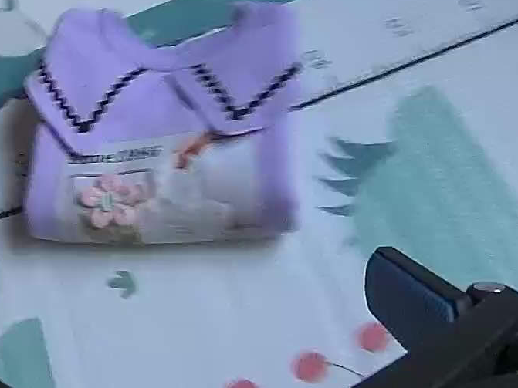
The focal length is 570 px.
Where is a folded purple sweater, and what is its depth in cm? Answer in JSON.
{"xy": [162, 134], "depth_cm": 42.8}
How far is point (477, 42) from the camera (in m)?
0.507
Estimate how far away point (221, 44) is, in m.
0.476
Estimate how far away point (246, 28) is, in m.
0.477
